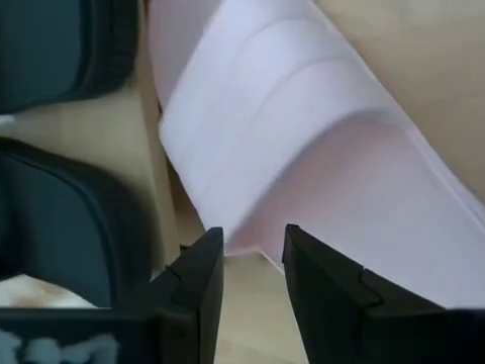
If a laser pointer's dot moved from the black slide near (56, 218) to the pink slide near (298, 150) on a screen displaying this picture, would it travel left or right?
right
If the black slide near (56, 218) started tipping sideways toward the pink slide near (298, 150), which side of the black slide near (56, 218), left or right as the camera sees it, would need a brace?
right
If your eyes travel up the frame, which of the black slide near (56, 218) or the pink slide near (298, 150) is the final one they meet?
the pink slide
Would a student be correct in claiming the camera is closer to the black slide near (56, 218) than to the pink slide near (298, 150)?
no
